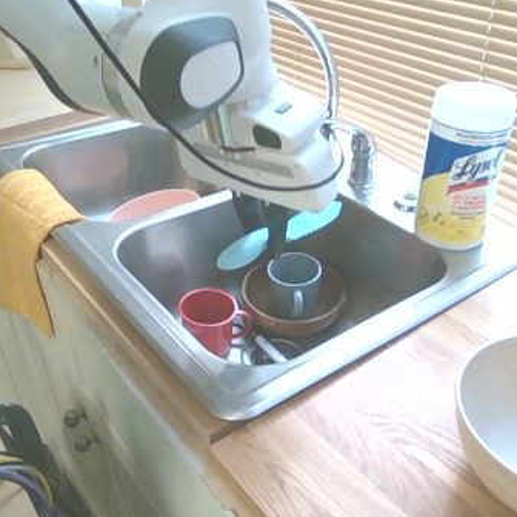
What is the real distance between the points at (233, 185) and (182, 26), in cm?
22.6
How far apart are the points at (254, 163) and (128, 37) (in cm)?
19.7
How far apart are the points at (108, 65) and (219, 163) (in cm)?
20.0
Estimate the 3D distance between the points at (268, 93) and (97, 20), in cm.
16.5
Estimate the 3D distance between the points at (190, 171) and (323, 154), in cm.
18.8
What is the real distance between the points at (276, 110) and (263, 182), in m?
0.084
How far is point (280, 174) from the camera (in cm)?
62.3
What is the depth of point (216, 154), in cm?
67.1
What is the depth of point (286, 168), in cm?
61.3
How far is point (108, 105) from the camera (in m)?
0.522
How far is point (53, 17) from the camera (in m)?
0.508
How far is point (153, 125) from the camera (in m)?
0.517
